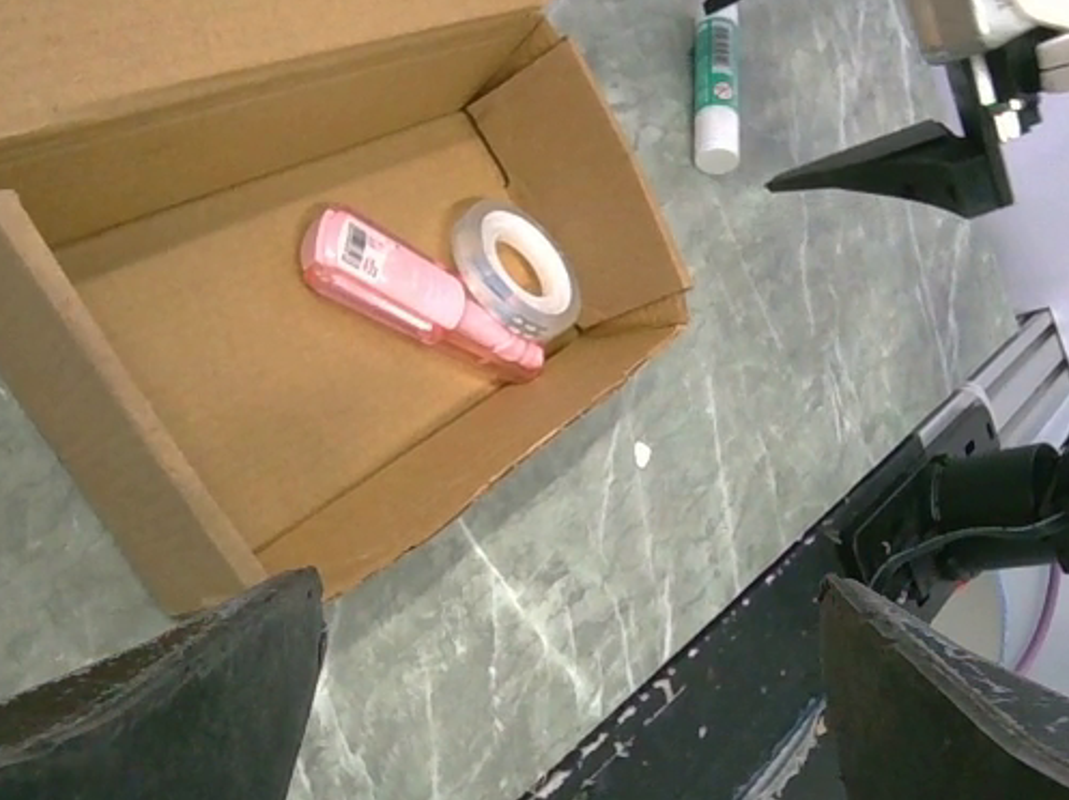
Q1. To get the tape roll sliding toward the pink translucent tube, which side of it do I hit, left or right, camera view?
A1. right

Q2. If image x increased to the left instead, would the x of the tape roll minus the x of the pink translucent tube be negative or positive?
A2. negative

